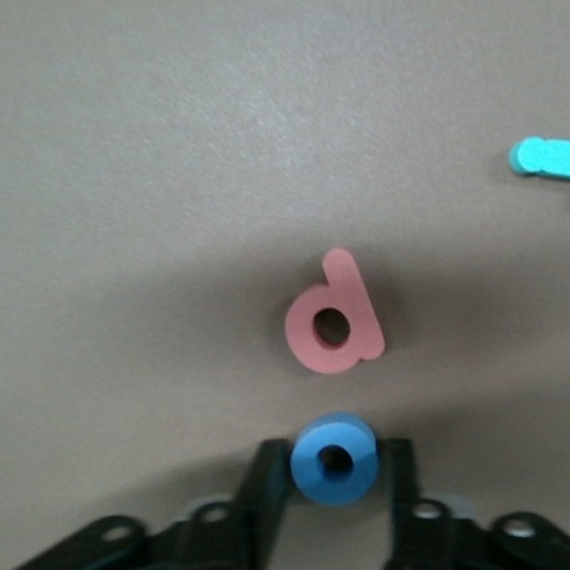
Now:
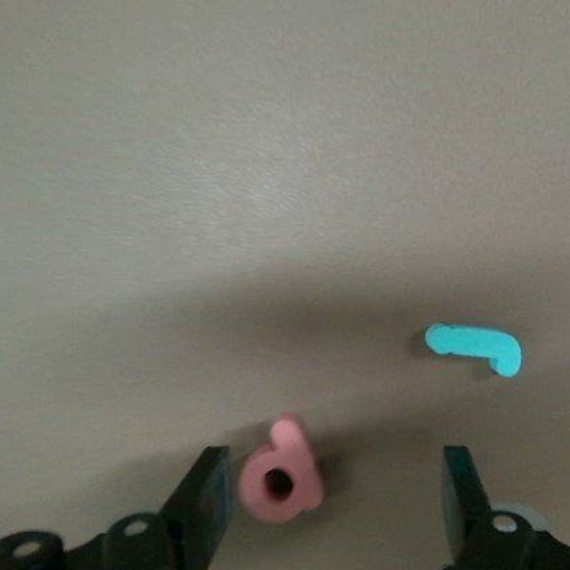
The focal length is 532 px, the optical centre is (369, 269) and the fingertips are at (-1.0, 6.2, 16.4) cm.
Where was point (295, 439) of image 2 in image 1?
[350, 274]
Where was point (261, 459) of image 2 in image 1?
[311, 296]
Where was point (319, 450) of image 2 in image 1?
[377, 294]
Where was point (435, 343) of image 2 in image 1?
[523, 158]
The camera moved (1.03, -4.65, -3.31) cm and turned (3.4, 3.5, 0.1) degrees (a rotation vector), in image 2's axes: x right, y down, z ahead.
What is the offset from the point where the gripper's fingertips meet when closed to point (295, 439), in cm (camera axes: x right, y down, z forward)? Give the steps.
In image 1: (350, 274)
Lens distortion: small
Without the rotation = (350, 274) rotated by (-3.4, -3.5, -0.1) degrees = (317, 306)
Parallax in y = 306 - 439 = -133 px
Pixels from centre = 306 - 269 = 37 px
Depth = (focal length * move down - pixels from centre * move ahead) / parallax = (532 * (-4.65) - 37 * (-3.31)) / (-133) = (-2473.8 - (-122.47)) / (-133) = -2351.33 / (-133) = 17.7 cm
Right of the camera = (x - centre x) * depth / focal length = (295 - 369) * 17.7 / 532 = -2.5 cm
Down from the camera = (y - centre y) * depth / focal length = (439 - 269) * 17.7 / 532 = 5.7 cm
From the fingertips = (right, down, depth) - fingertips = (-2.5, 5.7, 17.7) - (-1.0, 6.2, 16.4) = (-1.5, -0.5, 1.3) cm
Would closing now pinch that exact spot? maybe
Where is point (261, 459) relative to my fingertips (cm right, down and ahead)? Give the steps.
In image 1: (311, 296)
Lens distortion: small
Without the rotation = (311, 296) rotated by (-3.4, -3.5, -0.1) degrees = (278, 328)
Parallax in y = 328 - 459 = -131 px
Pixels from centre = 328 - 269 = 59 px
Depth = (focal length * move down - pixels from centre * move ahead) / parallax = (532 * (-4.65) - 59 * (-3.31)) / (-131) = (-2473.8 - (-195.29)) / (-131) = -2278.51 / (-131) = 17.4 cm
Right of the camera = (x - centre x) * depth / focal length = (261 - 369) * 17.4 / 532 = -3.5 cm
Down from the camera = (y - centre y) * depth / focal length = (459 - 269) * 17.4 / 532 = 6.2 cm
From the fingertips = (right, down, depth) - fingertips = (-3.5, 6.2, 17.4) - (-1.0, 6.2, 16.4) = (-2.5, 0.0, 1.0) cm
Would closing now pinch that exact spot? maybe
